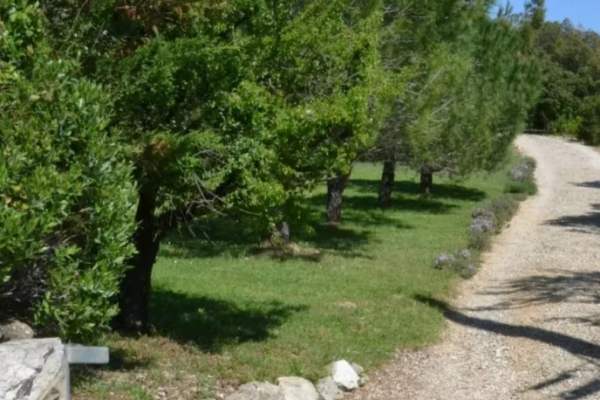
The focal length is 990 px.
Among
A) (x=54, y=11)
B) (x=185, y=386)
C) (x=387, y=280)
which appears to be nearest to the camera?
(x=54, y=11)

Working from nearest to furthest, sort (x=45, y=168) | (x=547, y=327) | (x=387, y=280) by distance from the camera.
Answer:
1. (x=45, y=168)
2. (x=547, y=327)
3. (x=387, y=280)

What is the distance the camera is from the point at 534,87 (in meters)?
25.8

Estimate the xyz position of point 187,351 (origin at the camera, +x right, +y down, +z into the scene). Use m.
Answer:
(-0.87, 1.20, 8.10)

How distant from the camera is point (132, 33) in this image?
22.6ft

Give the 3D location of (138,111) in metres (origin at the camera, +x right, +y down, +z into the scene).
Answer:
(-1.07, -0.60, 6.96)

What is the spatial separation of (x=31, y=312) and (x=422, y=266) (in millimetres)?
9486

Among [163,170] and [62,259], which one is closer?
[62,259]

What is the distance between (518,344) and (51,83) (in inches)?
248

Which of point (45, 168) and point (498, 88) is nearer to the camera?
point (45, 168)

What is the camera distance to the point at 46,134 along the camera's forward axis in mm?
4073

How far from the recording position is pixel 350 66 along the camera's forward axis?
1098 cm

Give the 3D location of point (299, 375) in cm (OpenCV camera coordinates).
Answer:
(1, 136, 778)

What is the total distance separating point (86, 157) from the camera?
4.48 metres

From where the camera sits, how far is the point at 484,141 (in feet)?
62.0

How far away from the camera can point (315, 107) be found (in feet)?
30.1

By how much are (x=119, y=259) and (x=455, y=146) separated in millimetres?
13815

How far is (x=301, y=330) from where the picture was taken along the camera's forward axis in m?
9.18

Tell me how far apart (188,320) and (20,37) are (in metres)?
5.14

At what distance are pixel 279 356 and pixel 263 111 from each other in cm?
198

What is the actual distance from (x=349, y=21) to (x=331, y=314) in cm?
442

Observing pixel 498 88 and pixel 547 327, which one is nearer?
pixel 547 327

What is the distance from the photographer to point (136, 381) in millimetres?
7171
